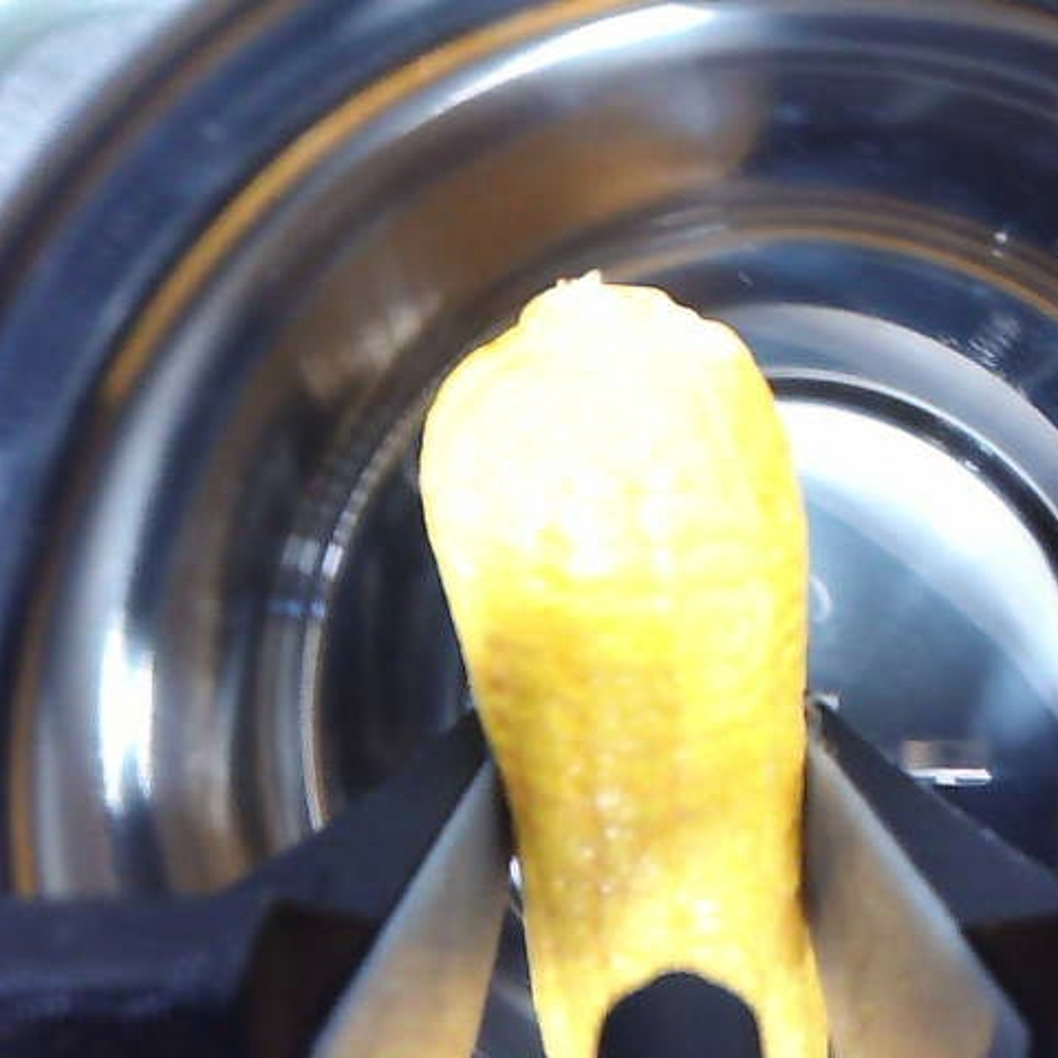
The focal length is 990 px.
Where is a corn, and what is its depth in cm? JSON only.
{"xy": [618, 730], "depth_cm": 9.8}
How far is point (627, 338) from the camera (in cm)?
9.8
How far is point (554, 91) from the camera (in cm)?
14.5
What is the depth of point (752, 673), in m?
0.10
